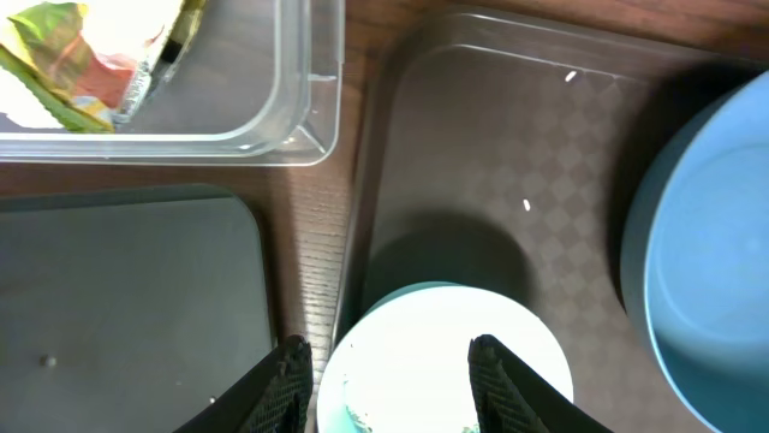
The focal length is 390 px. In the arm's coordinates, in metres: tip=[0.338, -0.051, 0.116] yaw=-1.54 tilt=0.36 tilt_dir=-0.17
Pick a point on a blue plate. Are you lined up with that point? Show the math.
Blue plate: pixel (695, 244)
Where the gripper would land: (369, 256)
Error right in the picture ≈ 0.189 m
Error up in the picture ≈ 0.006 m
Picture right, in the arm's axes = (cos(yaw), sin(yaw)) = (cos(-1.54), sin(-1.54)) = (0.031, -1.000)
Picture up, in the arm's axes = (-sin(yaw), cos(yaw)) = (1.000, 0.031)
Move = error right × picture right + error up × picture up = 0.189 × (0.031, -1.000) + 0.006 × (1.000, 0.031) = (0.012, -0.189) m
Goal = tip + move = (0.338, -0.051) + (0.012, -0.189) = (0.350, -0.240) m
Distance to move = √(0.012² + (-0.189)²) = 0.189 m
Lined up (within 0.02 m)? 0.189 ≥ 0.02, so no
